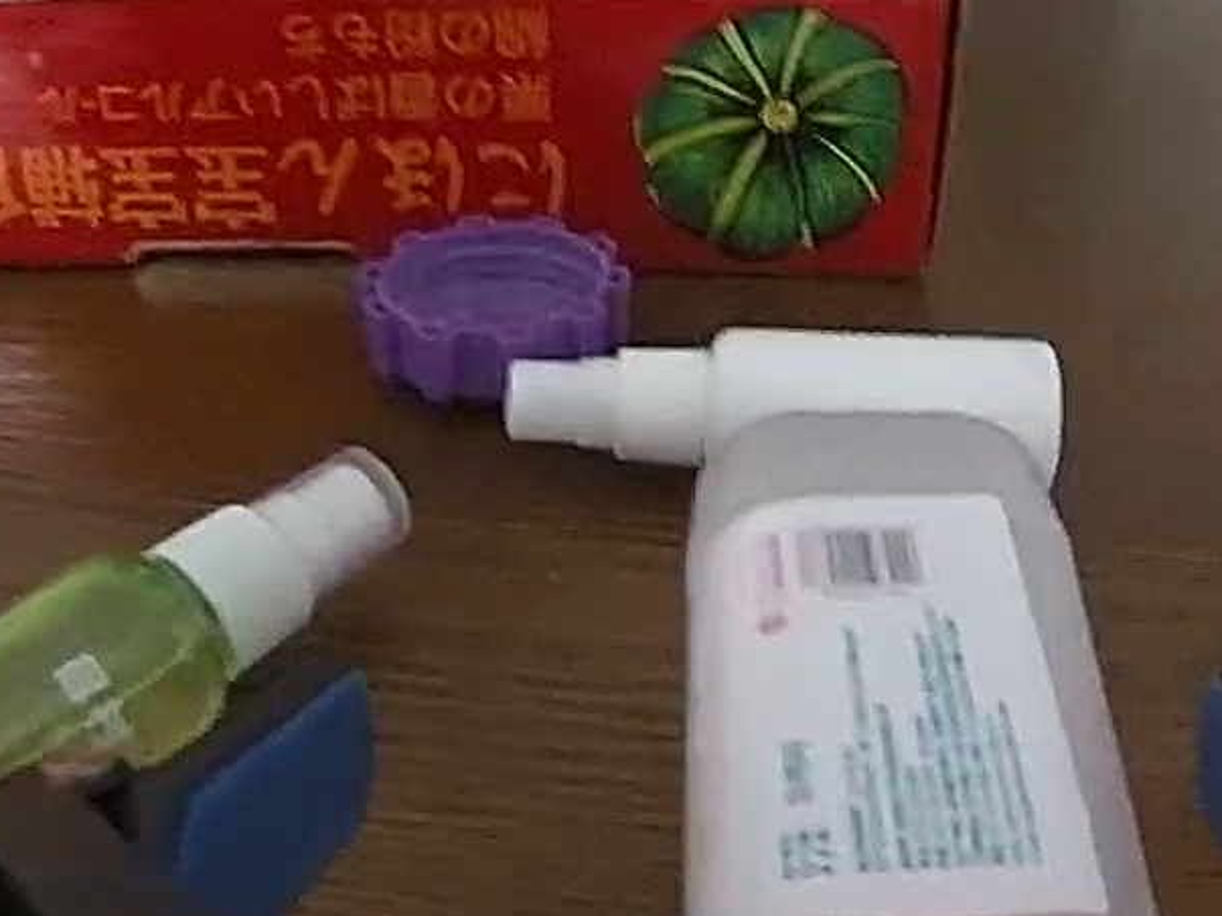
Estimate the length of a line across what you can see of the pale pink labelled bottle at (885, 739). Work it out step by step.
Physical span ≈ 4.0 cm
Endpoints: (685, 739), (1117, 739)
Apparent span = 1117 - 685 = 432 px
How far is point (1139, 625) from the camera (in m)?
0.241
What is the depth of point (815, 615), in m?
0.142
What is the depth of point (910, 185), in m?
0.336
